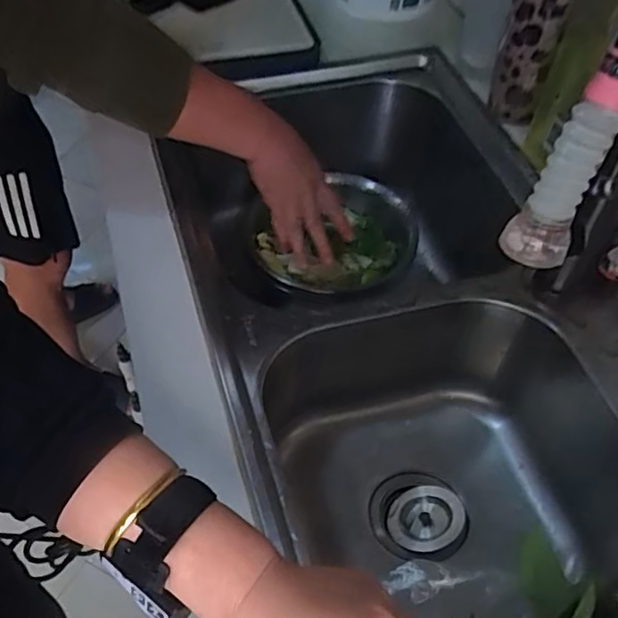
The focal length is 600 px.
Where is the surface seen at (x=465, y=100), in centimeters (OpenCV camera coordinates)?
(20.7, -26.3, 90.9)

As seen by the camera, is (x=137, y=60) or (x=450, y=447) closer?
(x=137, y=60)

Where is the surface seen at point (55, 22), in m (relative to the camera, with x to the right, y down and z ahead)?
(-0.229, -0.244, 0.594)

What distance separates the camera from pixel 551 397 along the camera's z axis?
0.737m

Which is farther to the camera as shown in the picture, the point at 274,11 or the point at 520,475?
the point at 274,11

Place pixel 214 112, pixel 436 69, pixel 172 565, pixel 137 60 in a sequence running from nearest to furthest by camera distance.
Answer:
pixel 172 565
pixel 137 60
pixel 214 112
pixel 436 69

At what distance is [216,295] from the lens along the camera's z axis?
0.646m

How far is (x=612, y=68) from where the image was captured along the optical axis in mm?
352

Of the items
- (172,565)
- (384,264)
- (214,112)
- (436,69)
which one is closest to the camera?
(172,565)

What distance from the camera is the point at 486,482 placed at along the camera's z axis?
2.230ft

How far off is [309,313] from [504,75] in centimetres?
40.2

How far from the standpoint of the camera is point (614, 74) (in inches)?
13.72

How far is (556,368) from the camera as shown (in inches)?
28.58

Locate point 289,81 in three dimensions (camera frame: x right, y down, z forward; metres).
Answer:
(-0.032, -0.299, 0.931)

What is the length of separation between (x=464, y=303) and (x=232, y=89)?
1.121ft

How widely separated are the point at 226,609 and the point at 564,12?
0.723 meters

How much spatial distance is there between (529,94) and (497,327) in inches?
12.77

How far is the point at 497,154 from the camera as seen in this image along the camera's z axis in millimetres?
878

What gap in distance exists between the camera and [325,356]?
70.0 centimetres

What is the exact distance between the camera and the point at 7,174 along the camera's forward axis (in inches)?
37.90

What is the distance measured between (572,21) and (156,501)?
0.697 meters

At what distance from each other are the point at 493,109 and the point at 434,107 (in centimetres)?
8.7
